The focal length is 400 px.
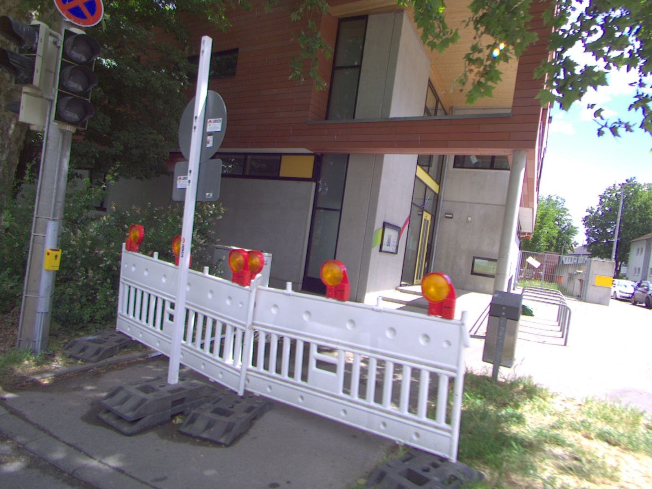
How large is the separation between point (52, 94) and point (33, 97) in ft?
0.86

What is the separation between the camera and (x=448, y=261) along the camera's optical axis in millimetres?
15507

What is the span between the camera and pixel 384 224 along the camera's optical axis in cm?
1047

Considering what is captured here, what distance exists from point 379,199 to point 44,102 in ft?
23.9

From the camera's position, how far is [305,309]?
878 cm

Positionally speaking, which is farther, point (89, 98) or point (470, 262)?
point (470, 262)

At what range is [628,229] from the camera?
61.2 metres

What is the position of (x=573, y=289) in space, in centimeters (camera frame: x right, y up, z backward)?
(1471, -258, -2335)

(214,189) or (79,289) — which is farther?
(79,289)

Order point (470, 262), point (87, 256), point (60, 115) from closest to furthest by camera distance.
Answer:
point (60, 115) < point (87, 256) < point (470, 262)

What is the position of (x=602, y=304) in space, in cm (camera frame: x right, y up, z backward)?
(1334, -275, -1887)

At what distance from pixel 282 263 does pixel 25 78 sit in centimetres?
783

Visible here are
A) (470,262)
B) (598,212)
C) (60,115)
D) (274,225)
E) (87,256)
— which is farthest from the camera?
(598,212)

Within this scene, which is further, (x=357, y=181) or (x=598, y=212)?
(x=598, y=212)

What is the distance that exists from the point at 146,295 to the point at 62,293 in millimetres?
1333

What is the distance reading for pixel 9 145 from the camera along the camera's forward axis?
665 centimetres

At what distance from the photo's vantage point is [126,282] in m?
4.59

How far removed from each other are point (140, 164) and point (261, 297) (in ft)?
24.4

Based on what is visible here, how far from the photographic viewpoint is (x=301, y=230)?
35.6ft

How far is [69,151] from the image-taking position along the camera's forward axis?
13.3 feet

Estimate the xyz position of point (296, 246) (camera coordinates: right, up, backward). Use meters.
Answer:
(-0.78, -0.06, -10.93)

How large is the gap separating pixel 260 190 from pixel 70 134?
303 inches

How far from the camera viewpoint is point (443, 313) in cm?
269
